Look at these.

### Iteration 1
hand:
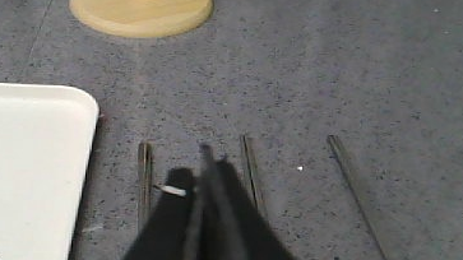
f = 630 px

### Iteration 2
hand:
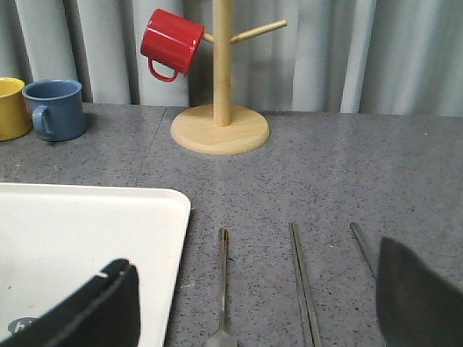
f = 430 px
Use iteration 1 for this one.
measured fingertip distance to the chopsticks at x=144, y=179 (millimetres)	329
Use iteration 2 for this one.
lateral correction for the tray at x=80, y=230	left
